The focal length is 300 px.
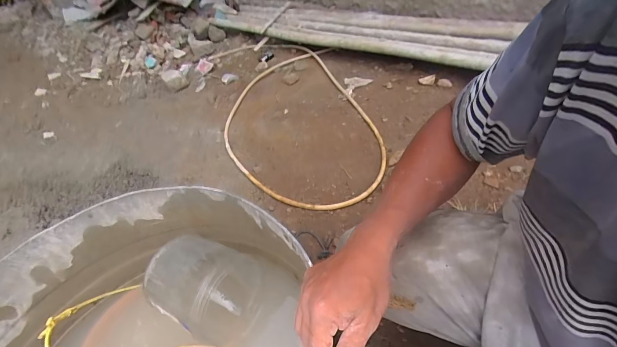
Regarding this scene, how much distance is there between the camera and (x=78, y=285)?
0.537 meters

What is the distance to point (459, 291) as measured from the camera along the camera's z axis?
39.2 cm

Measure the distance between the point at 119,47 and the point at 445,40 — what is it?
5.491 ft

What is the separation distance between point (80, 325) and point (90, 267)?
12.3 cm

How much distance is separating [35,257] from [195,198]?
24.9cm

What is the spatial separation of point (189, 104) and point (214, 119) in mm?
191

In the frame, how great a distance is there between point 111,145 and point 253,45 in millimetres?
942

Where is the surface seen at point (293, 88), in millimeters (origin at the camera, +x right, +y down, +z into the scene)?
(-72, -412, 1461)

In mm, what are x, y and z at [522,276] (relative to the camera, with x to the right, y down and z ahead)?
(266, 127, 372)

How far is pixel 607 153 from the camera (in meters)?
0.208

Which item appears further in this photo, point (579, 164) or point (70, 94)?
point (70, 94)

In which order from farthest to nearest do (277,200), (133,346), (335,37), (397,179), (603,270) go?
(335,37) > (277,200) > (133,346) > (397,179) > (603,270)

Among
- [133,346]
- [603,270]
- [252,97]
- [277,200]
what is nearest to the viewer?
[603,270]

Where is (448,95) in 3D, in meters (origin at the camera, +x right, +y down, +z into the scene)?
(0.610, -0.340, 1.308)

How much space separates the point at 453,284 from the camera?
39.2cm

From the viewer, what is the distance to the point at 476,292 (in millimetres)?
390

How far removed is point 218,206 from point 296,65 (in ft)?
4.204

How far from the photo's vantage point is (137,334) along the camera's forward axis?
540 millimetres

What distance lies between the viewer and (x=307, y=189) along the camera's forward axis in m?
1.058

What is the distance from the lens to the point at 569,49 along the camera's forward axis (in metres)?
0.209

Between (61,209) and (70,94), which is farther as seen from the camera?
(70,94)

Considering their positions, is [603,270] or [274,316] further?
[274,316]

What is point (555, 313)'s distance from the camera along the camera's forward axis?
285 mm
